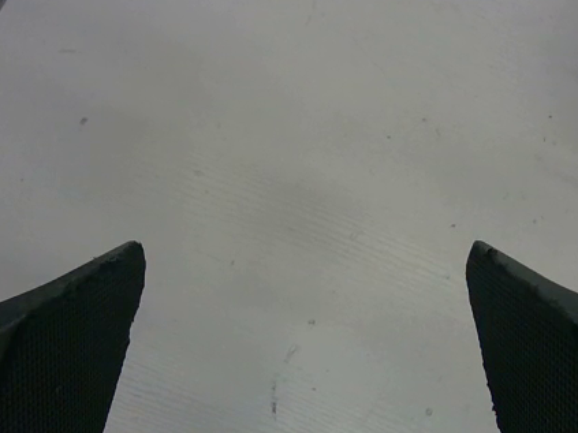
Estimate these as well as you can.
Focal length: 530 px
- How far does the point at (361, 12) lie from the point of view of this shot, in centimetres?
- 36.1 centimetres
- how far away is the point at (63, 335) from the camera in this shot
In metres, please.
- 0.114 metres
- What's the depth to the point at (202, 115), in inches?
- 13.7 inches
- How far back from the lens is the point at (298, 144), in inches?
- 13.7 inches
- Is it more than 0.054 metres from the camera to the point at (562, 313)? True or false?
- true
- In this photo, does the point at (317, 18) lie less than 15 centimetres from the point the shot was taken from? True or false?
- false
